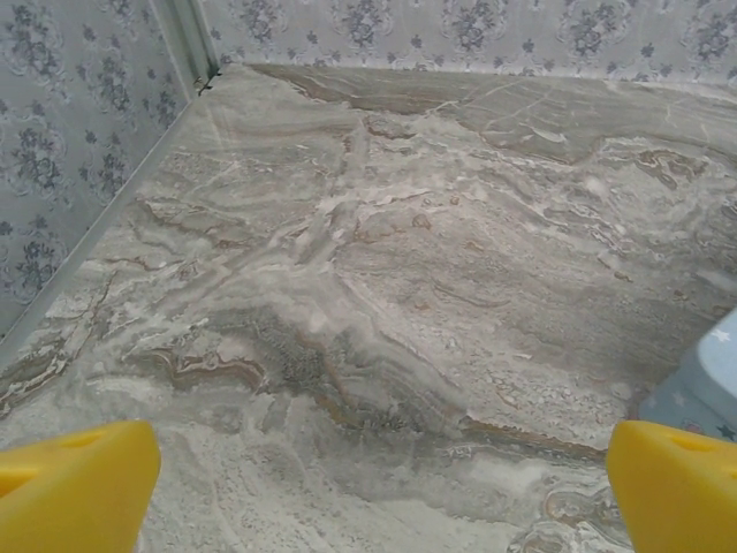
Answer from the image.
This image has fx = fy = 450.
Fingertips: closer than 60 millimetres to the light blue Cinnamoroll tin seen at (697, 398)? No.
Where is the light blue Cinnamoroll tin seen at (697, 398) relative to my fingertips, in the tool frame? Right: 128 millimetres / down: 50 millimetres / forward: 75 millimetres.
